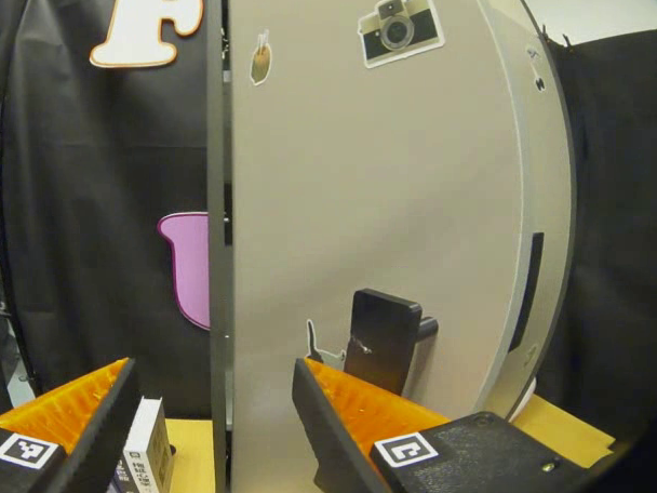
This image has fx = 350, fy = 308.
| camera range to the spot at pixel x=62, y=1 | 0.39 metres |
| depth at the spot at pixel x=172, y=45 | 0.50 metres |
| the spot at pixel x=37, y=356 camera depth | 0.49 metres |
